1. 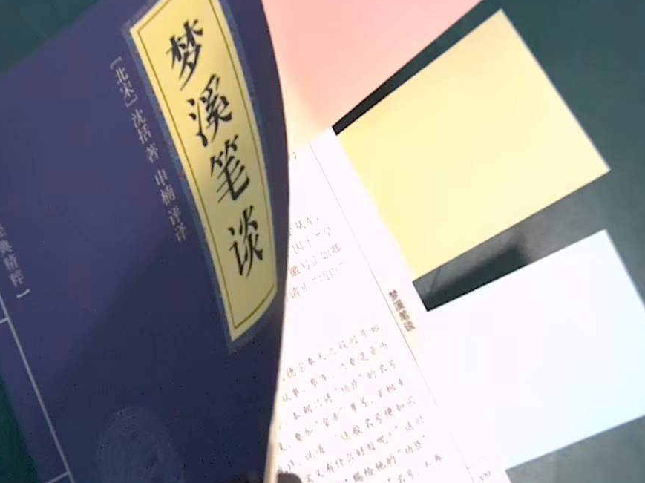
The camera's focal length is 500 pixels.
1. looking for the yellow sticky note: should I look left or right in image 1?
right
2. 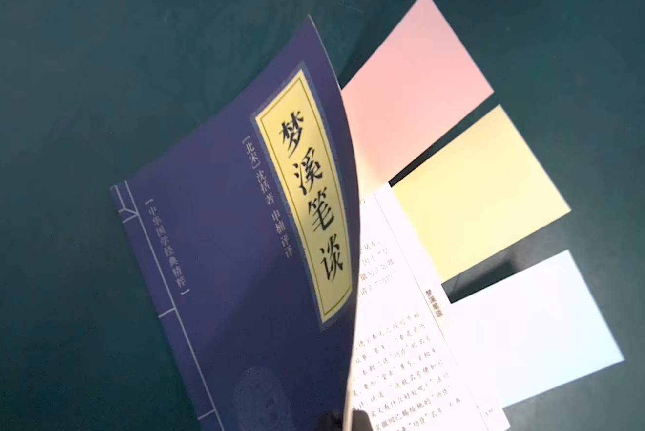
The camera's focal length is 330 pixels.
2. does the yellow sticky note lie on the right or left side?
right
